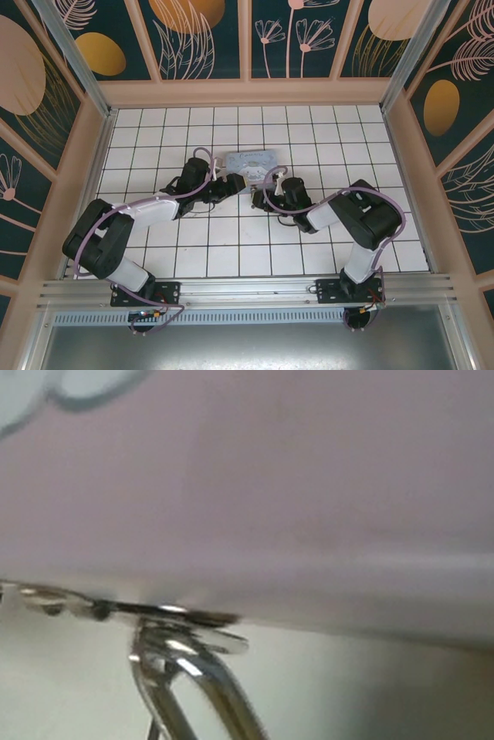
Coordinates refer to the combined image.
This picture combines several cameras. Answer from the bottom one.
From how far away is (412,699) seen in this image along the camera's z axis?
10.6 cm

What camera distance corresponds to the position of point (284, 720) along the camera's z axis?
0.406 feet

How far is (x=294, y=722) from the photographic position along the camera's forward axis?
122 mm

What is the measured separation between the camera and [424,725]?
103mm

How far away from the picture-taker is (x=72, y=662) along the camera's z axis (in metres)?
0.182

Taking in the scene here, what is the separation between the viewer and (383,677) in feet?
0.363

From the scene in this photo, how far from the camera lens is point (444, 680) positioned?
103 mm

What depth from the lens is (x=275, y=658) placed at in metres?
0.129
